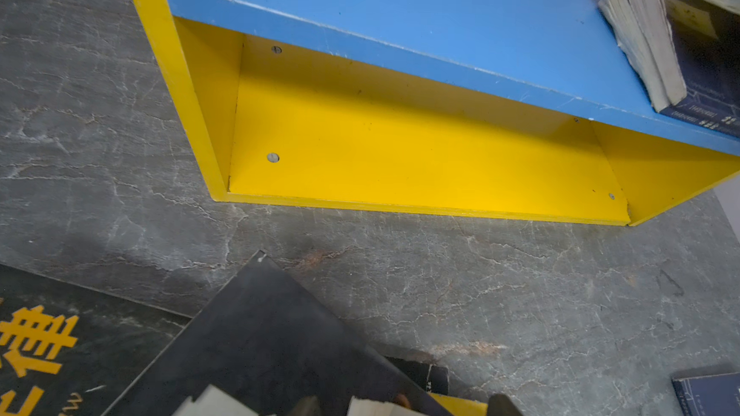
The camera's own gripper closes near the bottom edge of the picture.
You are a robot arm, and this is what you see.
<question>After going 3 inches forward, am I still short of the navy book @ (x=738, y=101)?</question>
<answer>yes</answer>
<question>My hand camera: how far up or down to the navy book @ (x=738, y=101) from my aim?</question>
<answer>I'd say 3.3 inches up.</answer>
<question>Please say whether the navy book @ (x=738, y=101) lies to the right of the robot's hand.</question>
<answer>yes</answer>
